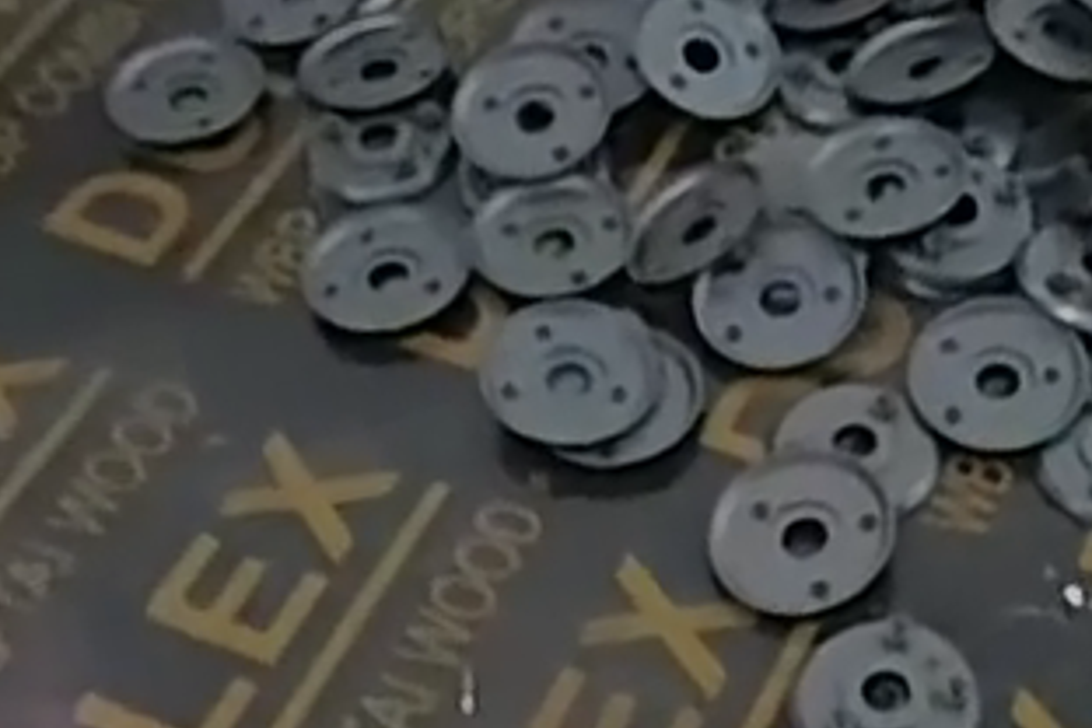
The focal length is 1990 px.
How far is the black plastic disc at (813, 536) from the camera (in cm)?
46.8
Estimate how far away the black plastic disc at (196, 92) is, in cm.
56.2
